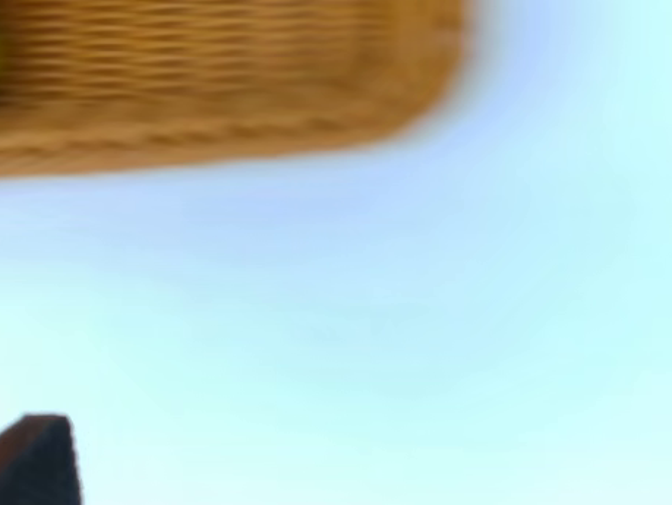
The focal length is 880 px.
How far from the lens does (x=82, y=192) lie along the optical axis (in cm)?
36.0

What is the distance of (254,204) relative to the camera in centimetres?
35.4

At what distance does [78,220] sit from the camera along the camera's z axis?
35.9cm

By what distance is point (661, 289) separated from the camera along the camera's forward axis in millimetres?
337

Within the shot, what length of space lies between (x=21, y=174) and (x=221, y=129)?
66 millimetres

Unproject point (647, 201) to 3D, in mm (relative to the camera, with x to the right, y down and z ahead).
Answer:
(121, -20, 341)

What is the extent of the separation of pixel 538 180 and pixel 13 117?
0.202 meters

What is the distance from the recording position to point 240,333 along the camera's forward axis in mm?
349

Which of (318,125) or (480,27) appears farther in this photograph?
(480,27)

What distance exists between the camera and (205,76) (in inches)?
13.68

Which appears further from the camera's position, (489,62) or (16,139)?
(489,62)

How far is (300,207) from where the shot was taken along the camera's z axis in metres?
0.352

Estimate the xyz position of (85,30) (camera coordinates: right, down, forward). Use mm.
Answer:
(-98, -88, 351)

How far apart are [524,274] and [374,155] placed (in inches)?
2.98

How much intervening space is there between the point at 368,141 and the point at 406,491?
0.453ft

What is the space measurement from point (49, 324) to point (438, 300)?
0.154 metres

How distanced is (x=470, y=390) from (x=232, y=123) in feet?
0.451

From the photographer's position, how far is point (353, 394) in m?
0.342

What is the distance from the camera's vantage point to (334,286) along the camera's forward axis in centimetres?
34.8

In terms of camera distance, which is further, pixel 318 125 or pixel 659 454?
pixel 659 454

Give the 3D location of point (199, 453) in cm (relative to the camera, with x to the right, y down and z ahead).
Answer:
(-5.2, 7.7, 34.5)
